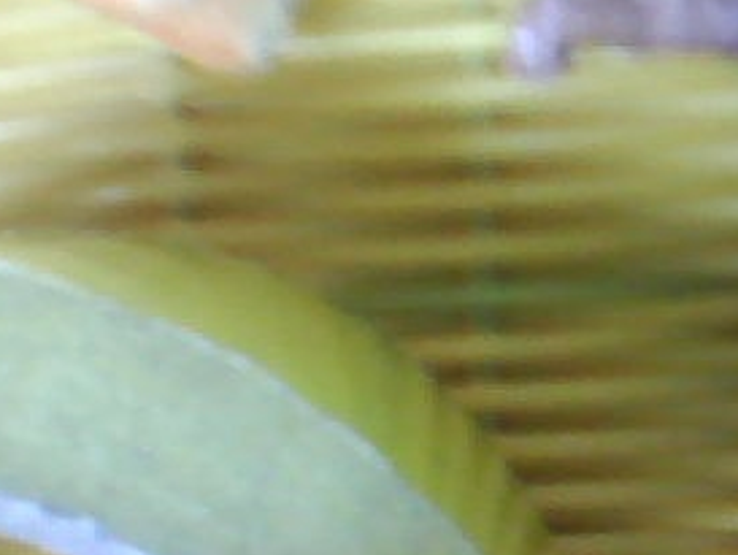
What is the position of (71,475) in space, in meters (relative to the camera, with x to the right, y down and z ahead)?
(-0.017, 0.011, 0.078)

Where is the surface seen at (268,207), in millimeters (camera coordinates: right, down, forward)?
(-11, -8, 148)

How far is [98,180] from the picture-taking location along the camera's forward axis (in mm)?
152

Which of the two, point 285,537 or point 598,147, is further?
point 598,147

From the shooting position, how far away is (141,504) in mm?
78

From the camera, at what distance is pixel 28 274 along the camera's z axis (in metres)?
0.080

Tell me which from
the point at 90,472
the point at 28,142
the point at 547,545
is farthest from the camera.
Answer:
the point at 28,142

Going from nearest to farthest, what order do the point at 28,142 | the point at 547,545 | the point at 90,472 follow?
the point at 90,472
the point at 547,545
the point at 28,142

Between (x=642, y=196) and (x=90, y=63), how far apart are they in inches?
2.43

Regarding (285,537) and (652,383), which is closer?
(285,537)

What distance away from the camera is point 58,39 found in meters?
0.151

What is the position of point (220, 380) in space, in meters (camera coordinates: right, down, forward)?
(-0.009, 0.006, 0.079)

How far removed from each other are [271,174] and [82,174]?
0.85 inches

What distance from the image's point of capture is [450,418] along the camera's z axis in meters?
0.108

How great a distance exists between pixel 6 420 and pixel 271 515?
0.052ft

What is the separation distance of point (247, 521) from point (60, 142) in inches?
3.31

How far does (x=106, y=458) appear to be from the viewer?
0.255ft

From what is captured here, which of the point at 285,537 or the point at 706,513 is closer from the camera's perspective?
the point at 285,537

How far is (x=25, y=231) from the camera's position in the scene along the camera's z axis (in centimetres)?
15.5

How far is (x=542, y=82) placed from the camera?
0.459ft

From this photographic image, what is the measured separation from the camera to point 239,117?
0.148 metres

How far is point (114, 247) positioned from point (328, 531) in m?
0.027

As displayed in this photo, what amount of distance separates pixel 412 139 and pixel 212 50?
2.5cm
